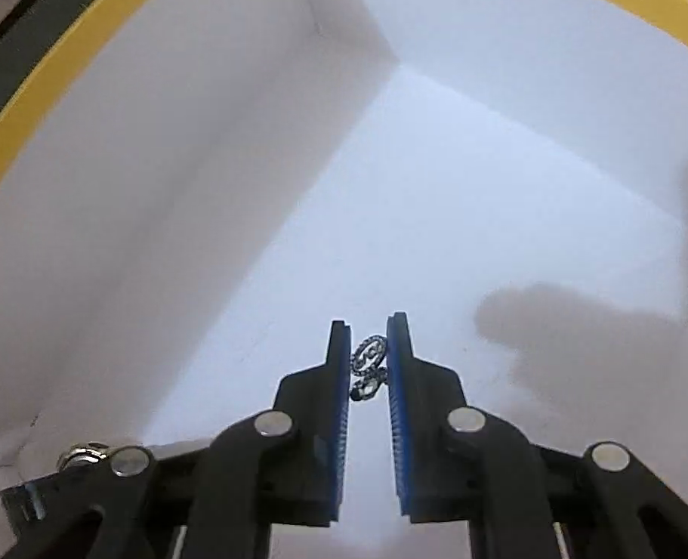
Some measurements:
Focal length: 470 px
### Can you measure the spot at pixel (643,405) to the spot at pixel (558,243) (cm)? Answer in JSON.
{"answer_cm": 8.4}

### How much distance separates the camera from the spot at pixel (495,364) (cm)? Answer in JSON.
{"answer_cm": 18.3}

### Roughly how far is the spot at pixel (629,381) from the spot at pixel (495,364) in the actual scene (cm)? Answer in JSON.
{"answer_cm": 6.3}

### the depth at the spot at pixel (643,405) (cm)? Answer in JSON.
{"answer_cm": 16.7}

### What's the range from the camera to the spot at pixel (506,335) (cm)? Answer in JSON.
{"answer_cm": 18.4}

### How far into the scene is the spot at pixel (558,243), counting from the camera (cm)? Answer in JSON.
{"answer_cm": 18.8}

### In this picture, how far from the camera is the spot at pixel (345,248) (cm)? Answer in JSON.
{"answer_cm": 20.2}

